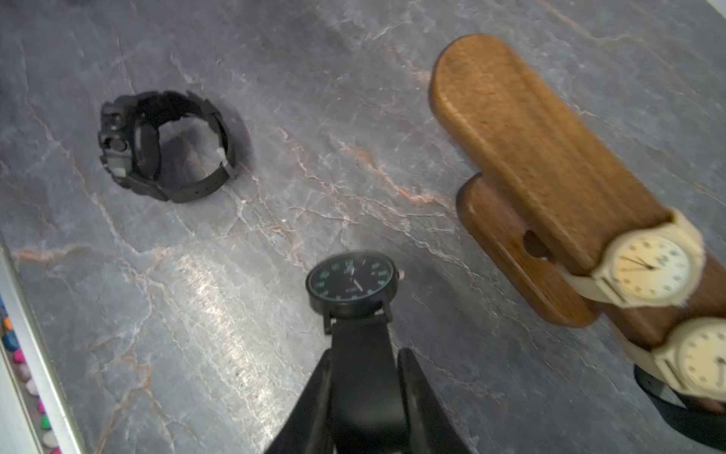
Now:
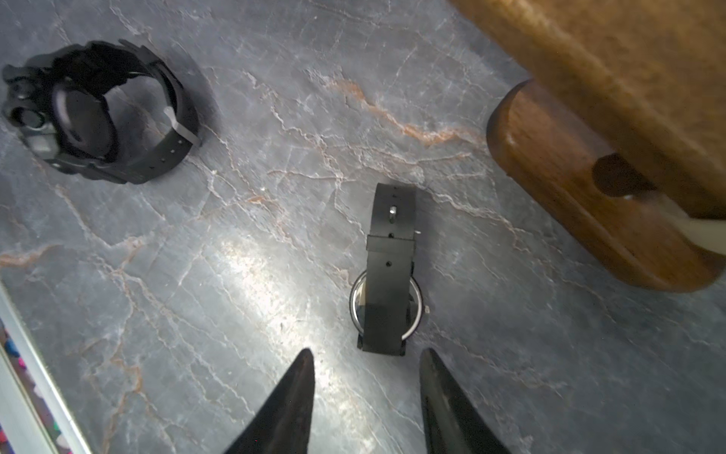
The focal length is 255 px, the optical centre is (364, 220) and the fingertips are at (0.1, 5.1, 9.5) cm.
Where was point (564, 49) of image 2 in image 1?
[502, 169]
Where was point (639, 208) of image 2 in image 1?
[551, 266]
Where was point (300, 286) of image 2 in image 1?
[306, 303]
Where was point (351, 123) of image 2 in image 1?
[359, 180]
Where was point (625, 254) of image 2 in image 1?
[543, 298]
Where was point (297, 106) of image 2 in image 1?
[318, 160]
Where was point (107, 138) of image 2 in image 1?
[156, 162]
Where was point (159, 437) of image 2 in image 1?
[159, 434]
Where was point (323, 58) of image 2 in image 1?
[342, 128]
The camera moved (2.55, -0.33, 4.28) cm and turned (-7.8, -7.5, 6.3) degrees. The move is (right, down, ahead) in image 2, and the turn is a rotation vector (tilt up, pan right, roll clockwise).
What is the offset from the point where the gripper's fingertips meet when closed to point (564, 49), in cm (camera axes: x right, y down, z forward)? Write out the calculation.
In image 1: (502, 169)
Lens distortion: small
Corrected for the turn = (502, 169) rotated by (7.8, 7.5, -6.3) degrees = (547, 106)
Shift in y = 106 - 49 = 57 px
Pixels from centre = 106 - 220 = -114 px
Depth = (focal length × move down - pixels from centre × move ahead) / shift = (255 × (-0.33) - (-114) × 4.28) / 57 = (-84.15 - (-487.92)) / 57 = 403.77 / 57 = 7.1 cm
Right of the camera ≈ 5.6 cm
Down from the camera ≈ -4.4 cm
Offset = (right, down, depth) - fingertips = (5.6, -4.4, 7.1) - (0.1, 5.1, 9.5) = (5.5, -9.5, -2.4) cm
If I closed now, would that point be between the fingertips? no
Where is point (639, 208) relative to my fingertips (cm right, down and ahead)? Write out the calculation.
In image 1: (551, 266)
Lens distortion: small
Corrected for the turn = (551, 266) rotated by (7.8, 7.5, -6.3) degrees = (608, 209)
Shift in x = 608 - 639 = -31 px
Pixels from centre = 608 - 364 = 244 px
Depth = (focal length × move right - pixels from centre × move ahead) / shift = (255 × 2.55 - 244 × 4.28) / (-31) = (650.25 - 1044.32) / (-31) = -394.07 / (-31) = 12.7 cm
Right of the camera = (x - centre x) × depth / focal length = (639 - 364) × 12.7 / 255 = 13.7 cm
Down from the camera = (y - centre y) × depth / focal length = (208 - 220) × 12.7 / 255 = -0.6 cm
Offset = (right, down, depth) - fingertips = (13.7, -0.6, 12.7) - (0.1, 5.1, 9.5) = (13.6, -5.7, 3.2) cm
If I closed now, would that point be between the fingertips? no
